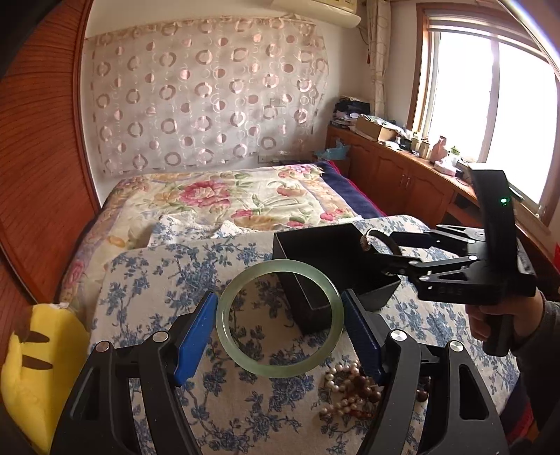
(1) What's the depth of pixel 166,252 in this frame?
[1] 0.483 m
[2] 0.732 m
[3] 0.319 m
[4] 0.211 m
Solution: 3
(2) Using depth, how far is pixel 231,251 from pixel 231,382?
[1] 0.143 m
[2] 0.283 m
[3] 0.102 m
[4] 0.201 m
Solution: 4
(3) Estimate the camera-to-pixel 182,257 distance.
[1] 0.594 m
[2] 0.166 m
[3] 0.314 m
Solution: 3
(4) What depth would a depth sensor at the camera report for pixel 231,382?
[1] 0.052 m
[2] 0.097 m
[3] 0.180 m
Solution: 3
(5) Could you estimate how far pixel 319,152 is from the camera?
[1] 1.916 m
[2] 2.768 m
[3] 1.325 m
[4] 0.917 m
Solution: 1
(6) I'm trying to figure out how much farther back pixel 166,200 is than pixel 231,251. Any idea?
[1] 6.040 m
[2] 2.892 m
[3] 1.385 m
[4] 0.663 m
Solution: 4
